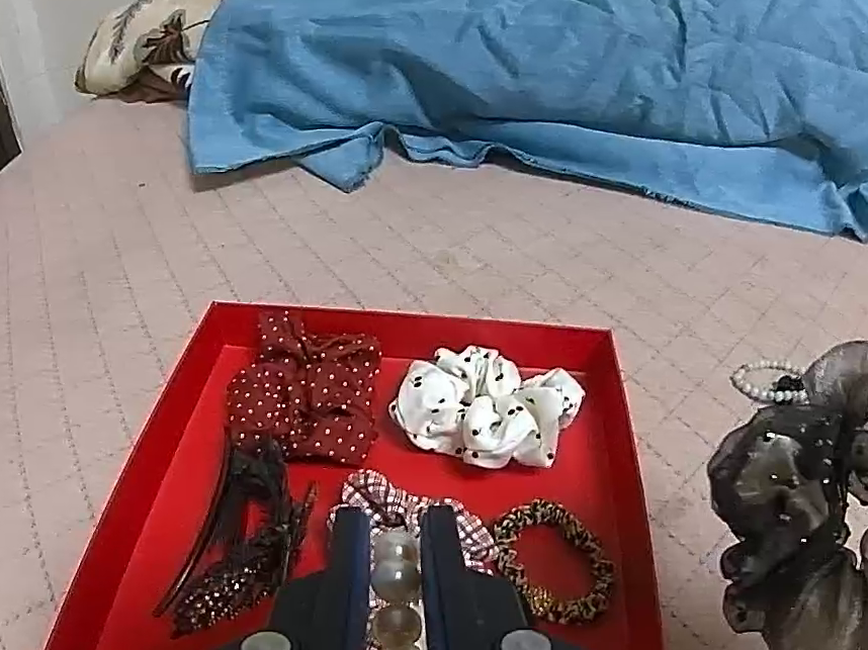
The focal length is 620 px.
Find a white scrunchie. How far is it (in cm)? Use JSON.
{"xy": [466, 405], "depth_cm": 30.2}
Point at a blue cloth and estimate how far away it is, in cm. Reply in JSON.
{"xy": [719, 27], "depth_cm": 46.2}
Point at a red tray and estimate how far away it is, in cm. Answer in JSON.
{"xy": [107, 639], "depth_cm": 23.2}
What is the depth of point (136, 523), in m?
0.269
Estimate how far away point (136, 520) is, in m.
0.269
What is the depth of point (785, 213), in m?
0.502
